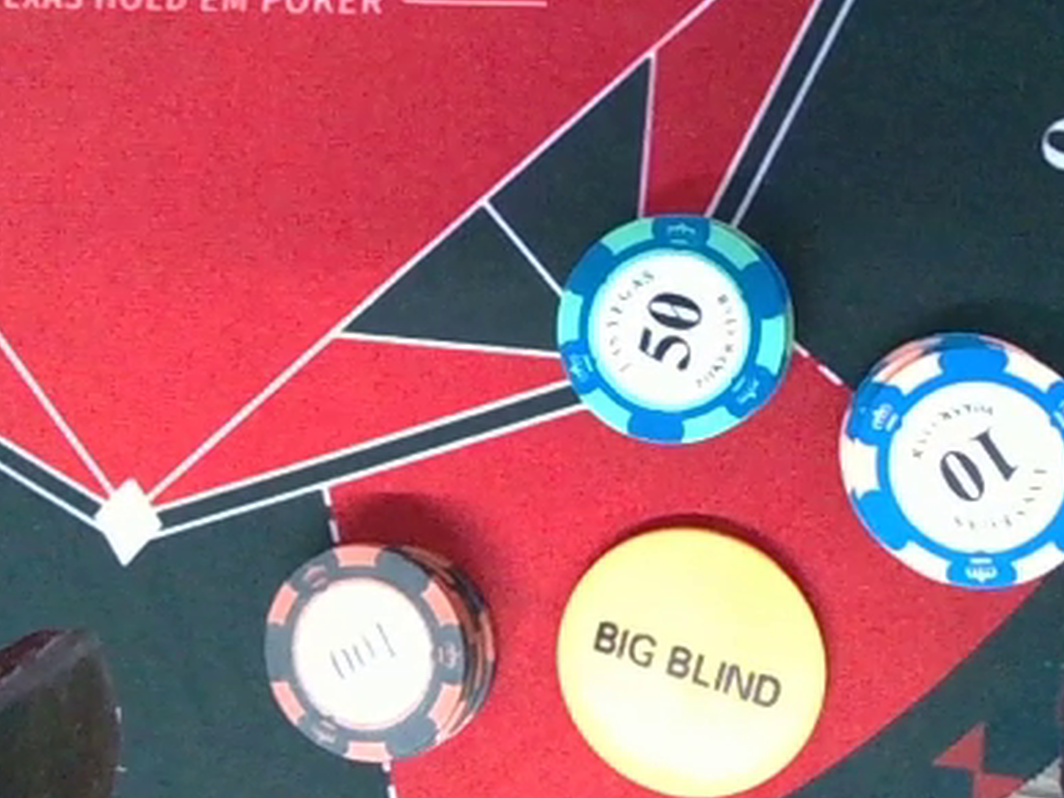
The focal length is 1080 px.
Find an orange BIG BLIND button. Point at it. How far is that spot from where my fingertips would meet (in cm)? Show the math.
Where the fingertips would meet: pixel (584, 692), depth ≈ 9.5 cm
Orange BIG BLIND button: pixel (688, 656), depth ≈ 19.5 cm
Ahead = object depth - fingertip depth = 19.5 - 9.5 = 10.0 cm
Right of the fingertips ≈ 2.1 cm
Down from the fingertips ≈ 3.0 cm
Straight-line distance = sqrt(ahead^2 + right^2 + down^2) = sqrt(10.0^2 + 2.1^2 + 3.0^2) = 10.6 cm
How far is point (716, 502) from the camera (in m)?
0.20
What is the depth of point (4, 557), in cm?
22.9
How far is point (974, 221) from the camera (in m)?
0.19
